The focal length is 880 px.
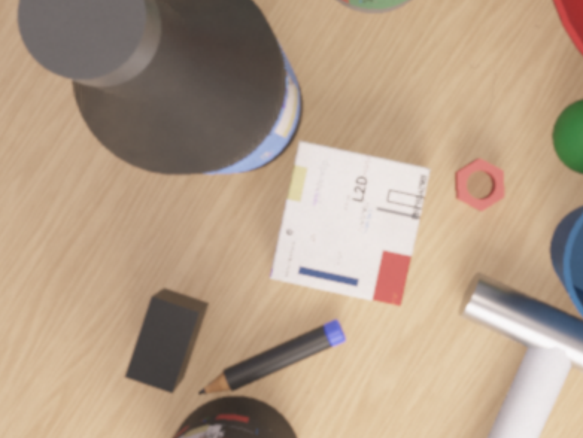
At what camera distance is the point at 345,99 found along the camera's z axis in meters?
0.501

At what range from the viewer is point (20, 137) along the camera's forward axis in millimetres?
513

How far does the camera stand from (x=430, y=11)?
0.495 m

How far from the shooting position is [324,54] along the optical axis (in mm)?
500

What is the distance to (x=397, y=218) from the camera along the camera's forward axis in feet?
1.561

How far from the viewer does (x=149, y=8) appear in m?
0.209

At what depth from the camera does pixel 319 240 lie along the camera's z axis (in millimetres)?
479

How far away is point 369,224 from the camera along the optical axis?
47.7cm

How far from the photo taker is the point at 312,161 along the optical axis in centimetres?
47.7
